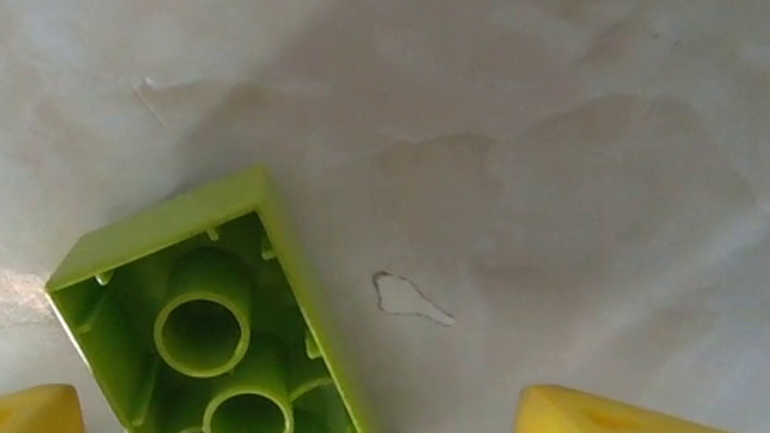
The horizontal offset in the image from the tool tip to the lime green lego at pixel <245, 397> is 0.009 metres to the left.
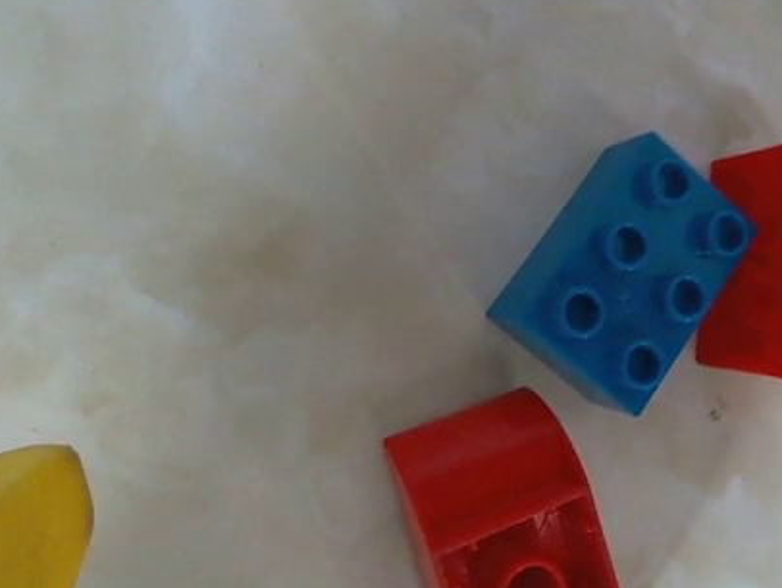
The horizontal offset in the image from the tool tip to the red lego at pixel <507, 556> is 0.012 metres to the right.
